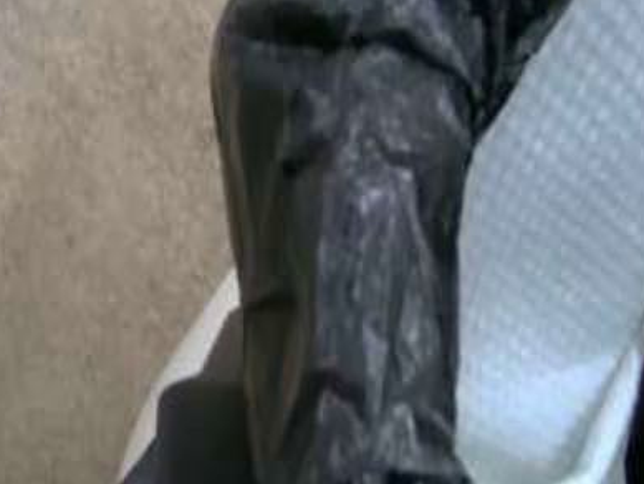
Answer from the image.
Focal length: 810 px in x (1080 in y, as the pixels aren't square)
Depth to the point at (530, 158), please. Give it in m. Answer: Approximately 0.172 metres.
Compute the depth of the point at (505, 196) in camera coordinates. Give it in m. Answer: Approximately 0.176 metres.
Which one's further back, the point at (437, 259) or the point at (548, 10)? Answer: The point at (548, 10).
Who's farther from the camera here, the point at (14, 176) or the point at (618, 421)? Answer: The point at (14, 176).
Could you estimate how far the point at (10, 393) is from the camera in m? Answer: Approximately 0.390 metres.
